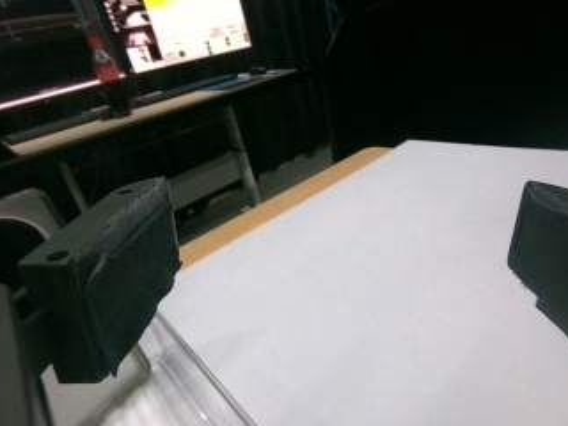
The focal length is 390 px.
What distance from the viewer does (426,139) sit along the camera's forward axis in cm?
149.2

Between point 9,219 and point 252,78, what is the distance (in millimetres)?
1336

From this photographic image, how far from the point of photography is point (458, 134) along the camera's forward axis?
136.4 centimetres

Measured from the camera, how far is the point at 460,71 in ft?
4.125

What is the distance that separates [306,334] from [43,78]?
5.002 feet

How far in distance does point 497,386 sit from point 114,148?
1.824 meters

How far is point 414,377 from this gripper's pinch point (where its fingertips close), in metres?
0.197

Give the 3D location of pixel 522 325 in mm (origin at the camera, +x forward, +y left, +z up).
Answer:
(271, -177, -84)

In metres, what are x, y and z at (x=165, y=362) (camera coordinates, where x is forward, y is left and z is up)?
(0.328, 0.097, -0.125)

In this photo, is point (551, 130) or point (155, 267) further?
point (551, 130)

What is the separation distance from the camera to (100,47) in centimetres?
123.8

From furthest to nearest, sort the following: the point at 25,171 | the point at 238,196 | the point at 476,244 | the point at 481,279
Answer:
1. the point at 238,196
2. the point at 25,171
3. the point at 476,244
4. the point at 481,279

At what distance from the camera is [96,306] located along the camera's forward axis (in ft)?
0.231

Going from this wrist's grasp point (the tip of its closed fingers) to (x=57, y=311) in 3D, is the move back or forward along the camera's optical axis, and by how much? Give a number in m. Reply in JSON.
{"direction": "back", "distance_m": 0.042}

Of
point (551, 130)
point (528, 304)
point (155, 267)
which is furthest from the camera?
point (551, 130)

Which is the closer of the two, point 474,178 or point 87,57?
point 474,178

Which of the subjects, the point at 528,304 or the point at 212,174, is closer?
the point at 528,304

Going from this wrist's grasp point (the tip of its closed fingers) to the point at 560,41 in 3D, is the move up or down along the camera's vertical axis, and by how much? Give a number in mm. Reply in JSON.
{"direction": "up", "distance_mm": 470}

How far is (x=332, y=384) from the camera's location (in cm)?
26.9

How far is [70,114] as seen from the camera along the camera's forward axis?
5.218 ft

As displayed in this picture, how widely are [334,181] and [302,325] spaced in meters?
0.357

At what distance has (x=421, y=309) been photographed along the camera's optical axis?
31.1cm

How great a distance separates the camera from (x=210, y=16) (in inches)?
67.69

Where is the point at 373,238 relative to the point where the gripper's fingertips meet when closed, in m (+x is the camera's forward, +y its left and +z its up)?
(0.318, -0.083, -0.027)

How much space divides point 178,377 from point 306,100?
2495 millimetres

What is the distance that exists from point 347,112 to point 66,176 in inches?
43.68

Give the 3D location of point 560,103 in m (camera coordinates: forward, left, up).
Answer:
(1.045, -0.798, 0.316)
